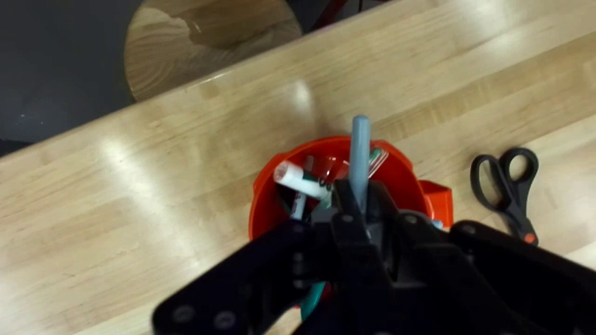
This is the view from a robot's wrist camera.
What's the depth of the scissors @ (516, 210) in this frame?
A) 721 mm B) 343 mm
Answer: B
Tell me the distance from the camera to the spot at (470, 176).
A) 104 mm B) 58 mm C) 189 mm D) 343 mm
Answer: D
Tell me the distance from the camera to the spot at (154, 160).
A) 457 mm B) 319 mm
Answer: B
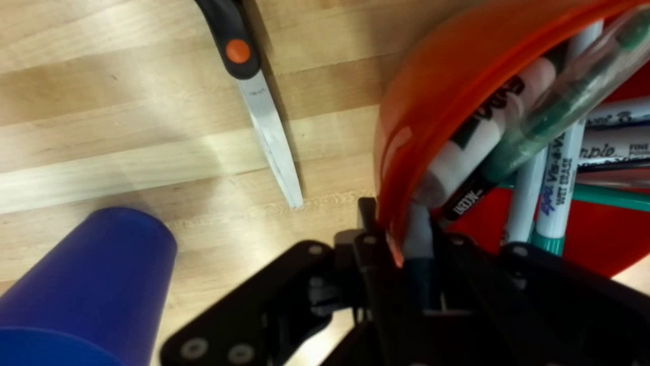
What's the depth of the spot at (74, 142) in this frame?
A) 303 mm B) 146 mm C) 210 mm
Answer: C
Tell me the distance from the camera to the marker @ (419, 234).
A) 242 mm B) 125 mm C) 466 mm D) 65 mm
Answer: B
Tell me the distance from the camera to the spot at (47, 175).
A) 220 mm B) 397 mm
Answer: A
